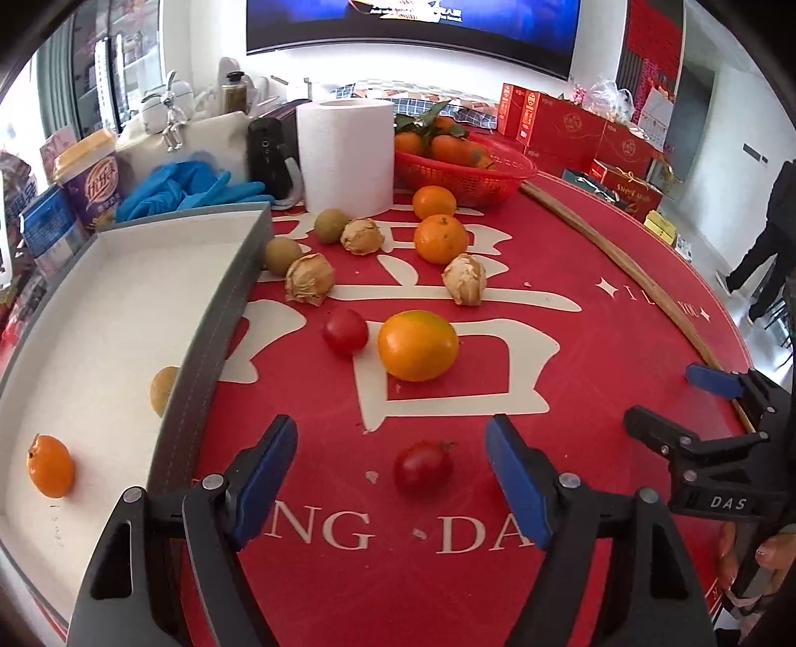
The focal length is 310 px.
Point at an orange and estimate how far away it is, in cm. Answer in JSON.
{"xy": [418, 344], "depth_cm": 13.0}
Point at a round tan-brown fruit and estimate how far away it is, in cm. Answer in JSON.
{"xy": [283, 252], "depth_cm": 17.9}
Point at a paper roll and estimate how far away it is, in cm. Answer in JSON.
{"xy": [347, 138], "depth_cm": 18.8}
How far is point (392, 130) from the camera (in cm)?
20.6
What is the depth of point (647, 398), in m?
0.148
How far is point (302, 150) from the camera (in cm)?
20.4
